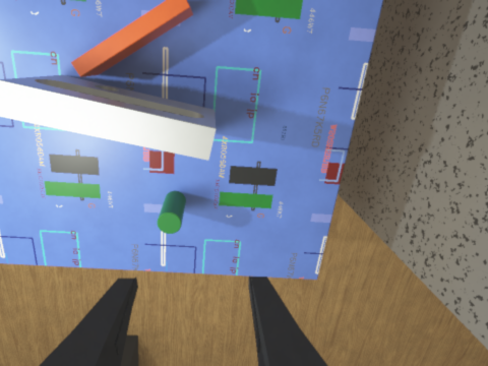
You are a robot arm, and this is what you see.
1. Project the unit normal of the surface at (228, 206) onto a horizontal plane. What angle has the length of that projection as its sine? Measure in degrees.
0
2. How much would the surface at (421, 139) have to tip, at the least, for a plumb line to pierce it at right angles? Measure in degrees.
90
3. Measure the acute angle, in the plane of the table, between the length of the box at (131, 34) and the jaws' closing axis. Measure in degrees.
28
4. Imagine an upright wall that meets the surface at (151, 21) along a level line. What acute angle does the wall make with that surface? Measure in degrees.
89
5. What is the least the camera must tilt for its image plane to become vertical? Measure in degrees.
68
